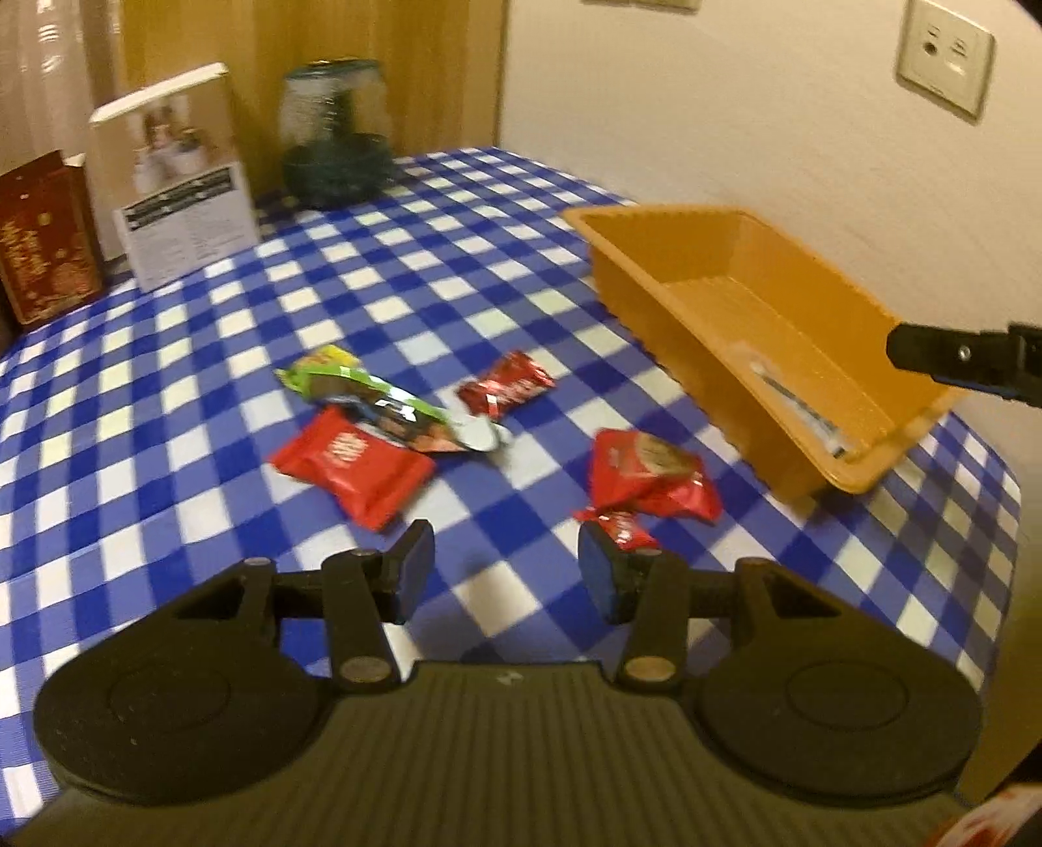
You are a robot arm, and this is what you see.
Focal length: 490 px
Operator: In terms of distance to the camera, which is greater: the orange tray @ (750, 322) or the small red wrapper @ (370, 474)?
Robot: The orange tray
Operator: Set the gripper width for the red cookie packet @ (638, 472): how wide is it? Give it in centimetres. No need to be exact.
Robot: 4 cm
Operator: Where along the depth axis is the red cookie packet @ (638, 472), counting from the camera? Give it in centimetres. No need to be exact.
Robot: 22 cm
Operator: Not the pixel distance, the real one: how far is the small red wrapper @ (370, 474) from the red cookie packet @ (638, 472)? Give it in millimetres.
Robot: 124 mm
